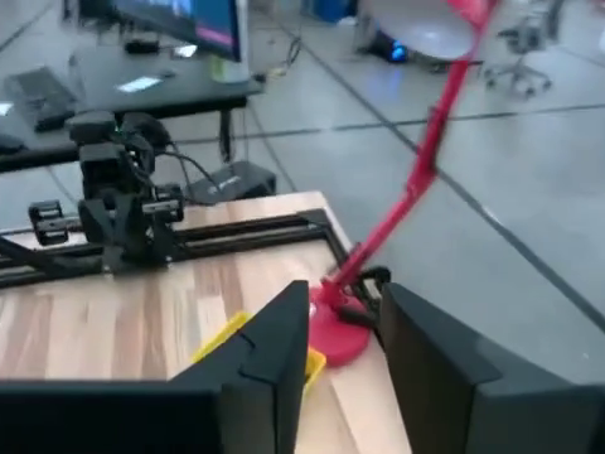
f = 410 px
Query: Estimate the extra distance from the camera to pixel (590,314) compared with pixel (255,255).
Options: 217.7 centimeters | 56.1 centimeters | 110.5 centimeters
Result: 110.5 centimeters
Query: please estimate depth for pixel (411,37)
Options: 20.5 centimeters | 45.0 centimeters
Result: 45.0 centimeters
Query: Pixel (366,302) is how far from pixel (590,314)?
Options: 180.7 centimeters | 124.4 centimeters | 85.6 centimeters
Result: 180.7 centimeters
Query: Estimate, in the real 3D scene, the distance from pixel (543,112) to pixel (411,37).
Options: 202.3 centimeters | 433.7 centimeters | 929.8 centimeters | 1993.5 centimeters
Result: 433.7 centimeters
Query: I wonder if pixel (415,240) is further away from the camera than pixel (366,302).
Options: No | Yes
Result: Yes
